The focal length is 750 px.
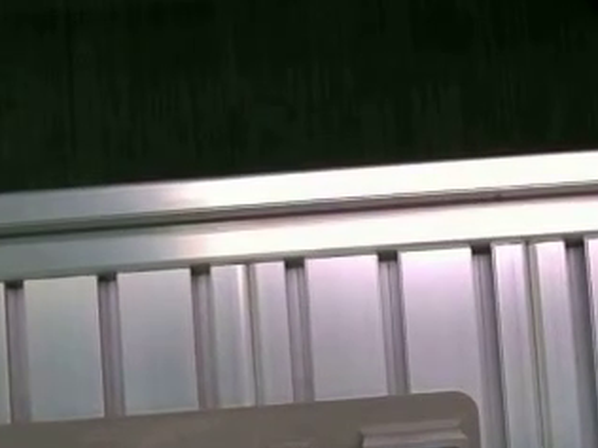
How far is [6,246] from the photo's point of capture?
33.1cm

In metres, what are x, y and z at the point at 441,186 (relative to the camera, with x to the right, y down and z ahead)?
(0.060, -0.016, 0.315)

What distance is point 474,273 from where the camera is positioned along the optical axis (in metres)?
0.312

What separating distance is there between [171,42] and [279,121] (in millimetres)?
199

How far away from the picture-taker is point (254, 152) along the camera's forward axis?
1.118 m

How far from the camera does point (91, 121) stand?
115.2cm

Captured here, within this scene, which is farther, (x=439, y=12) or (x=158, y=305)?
(x=439, y=12)

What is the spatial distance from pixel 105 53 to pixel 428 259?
95.6 centimetres

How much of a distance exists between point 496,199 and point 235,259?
11.3 cm

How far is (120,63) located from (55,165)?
17.6 centimetres

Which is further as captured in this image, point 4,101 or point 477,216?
point 4,101

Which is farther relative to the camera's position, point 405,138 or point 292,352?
point 405,138

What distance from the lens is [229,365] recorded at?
31.4cm

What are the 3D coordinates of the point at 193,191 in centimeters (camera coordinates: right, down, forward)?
(-4.3, -1.3, 32.7)

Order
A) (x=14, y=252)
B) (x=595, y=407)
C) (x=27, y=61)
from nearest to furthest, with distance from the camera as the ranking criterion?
(x=595, y=407) → (x=14, y=252) → (x=27, y=61)

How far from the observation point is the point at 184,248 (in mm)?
324

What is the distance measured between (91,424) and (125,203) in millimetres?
93

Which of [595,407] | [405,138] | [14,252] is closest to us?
[595,407]

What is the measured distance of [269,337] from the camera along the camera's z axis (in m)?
0.314

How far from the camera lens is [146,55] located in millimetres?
1164

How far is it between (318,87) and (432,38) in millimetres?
184

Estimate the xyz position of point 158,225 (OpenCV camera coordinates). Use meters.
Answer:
(-0.059, 0.002, 0.327)

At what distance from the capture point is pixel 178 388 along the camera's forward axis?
1.031 feet
